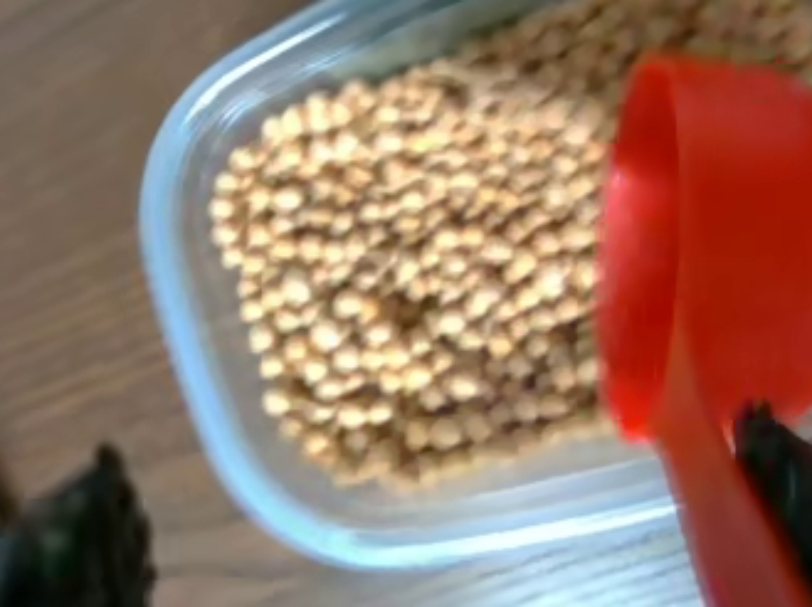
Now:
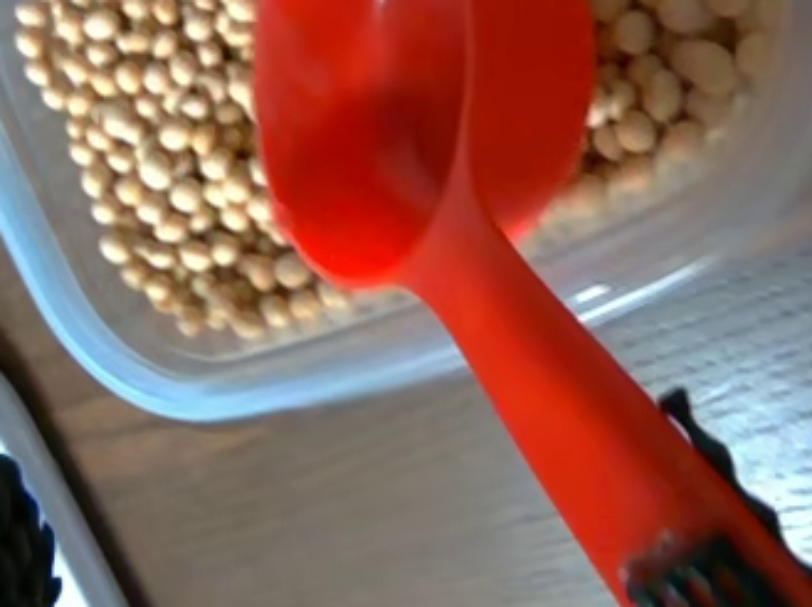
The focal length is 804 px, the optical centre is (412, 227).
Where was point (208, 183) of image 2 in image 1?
[367, 348]
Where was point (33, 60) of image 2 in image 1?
[224, 219]
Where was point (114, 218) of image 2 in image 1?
[281, 371]
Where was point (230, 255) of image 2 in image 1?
[388, 413]
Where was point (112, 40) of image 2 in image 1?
[296, 212]
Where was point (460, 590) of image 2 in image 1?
out of view
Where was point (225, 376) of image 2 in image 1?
[396, 525]
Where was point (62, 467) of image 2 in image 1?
out of view
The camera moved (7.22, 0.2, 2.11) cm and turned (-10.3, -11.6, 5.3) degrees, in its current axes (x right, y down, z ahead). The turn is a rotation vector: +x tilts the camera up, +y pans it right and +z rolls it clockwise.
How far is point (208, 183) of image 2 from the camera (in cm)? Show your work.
Match in image 1: (367, 348)
Lens distortion: small
Without the rotation = (367, 348) rotated by (10.3, 11.6, -5.3) degrees = (535, 199)
Disparity in x = 535 − 208 = 327 px
Pixels from centre = 535 − 412 = 123 px
Depth = (focal length × move right − pixels from centre × move ahead) / disparity = (804 × 7.22 − 123 × 2.11) / 327 = (5804.88 − 259.53) / 327 = 5545.35 / 327 = 17.0 cm
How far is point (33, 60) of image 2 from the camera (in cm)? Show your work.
Match in image 1: (224, 219)
Lens distortion: small
Without the rotation = (224, 219) rotated by (10.3, 11.6, -5.3) degrees = (382, 84)
Disparity in x = 382 − 33 = 349 px
Pixels from centre = 382 − 412 = -30 px
Depth = (focal length × move right − pixels from centre × move ahead) / disparity = (804 × 7.22 − (-30) × 2.11) / 349 = (5804.88 − (-63.3)) / 349 = 5868.18 / 349 = 16.8 cm
